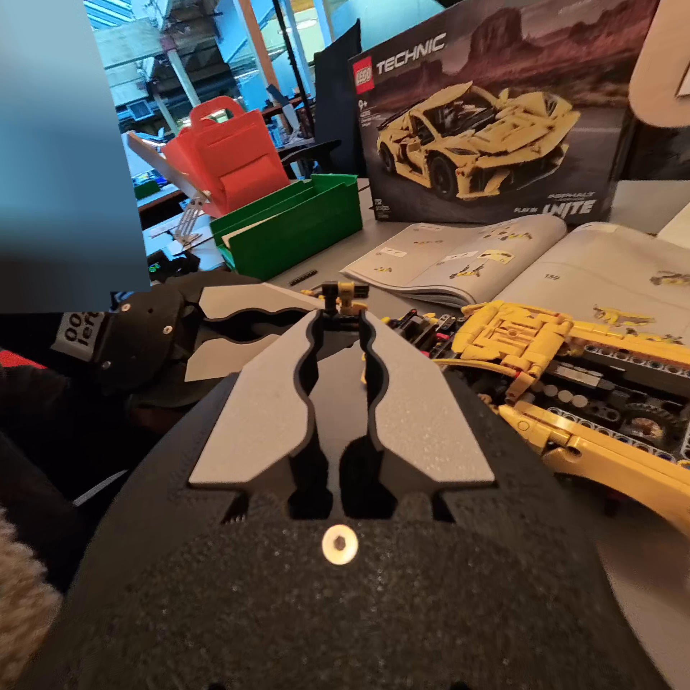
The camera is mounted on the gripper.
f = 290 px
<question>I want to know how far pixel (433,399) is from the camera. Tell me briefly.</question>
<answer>Looking through the camera, pixel (433,399) is about 8.4 centimetres away.</answer>
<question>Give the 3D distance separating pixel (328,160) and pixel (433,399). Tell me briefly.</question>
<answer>Pixel (328,160) and pixel (433,399) sit about 126.0 centimetres from each other.</answer>
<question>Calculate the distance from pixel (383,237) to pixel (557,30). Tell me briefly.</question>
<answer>Pixel (383,237) and pixel (557,30) are 32.2 centimetres apart.</answer>
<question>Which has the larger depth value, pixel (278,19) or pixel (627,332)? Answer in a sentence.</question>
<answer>Out of pixel (278,19) and pixel (627,332), the one further from the camera is pixel (278,19).</answer>
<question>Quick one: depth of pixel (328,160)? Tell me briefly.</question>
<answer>Measured from the camera, pixel (328,160) is 111.2 centimetres away.</answer>
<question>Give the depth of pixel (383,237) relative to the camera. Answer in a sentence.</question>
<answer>As far as I can tell, pixel (383,237) is 56.3 centimetres from the camera.</answer>
